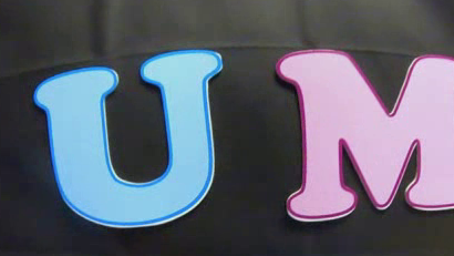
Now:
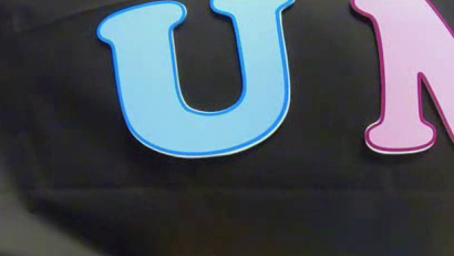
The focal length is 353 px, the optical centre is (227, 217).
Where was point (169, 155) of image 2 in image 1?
[100, 224]
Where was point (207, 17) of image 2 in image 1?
[137, 85]
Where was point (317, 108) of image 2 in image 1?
[242, 175]
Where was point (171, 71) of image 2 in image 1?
[101, 140]
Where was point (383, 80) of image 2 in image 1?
[305, 149]
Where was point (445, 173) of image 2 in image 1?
[366, 235]
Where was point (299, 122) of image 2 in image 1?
[223, 192]
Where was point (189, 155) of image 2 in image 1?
[119, 225]
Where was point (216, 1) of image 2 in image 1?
[146, 69]
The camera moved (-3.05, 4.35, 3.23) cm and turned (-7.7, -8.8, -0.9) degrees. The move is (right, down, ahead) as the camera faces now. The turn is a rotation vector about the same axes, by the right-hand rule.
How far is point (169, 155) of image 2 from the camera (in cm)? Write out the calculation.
In image 1: (100, 224)
Lens distortion: too large to triangulate
Depth ≈ 58.3 cm
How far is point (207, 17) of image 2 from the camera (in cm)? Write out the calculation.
In image 1: (137, 85)
Lens distortion: too large to triangulate
Depth ≈ 47.7 cm
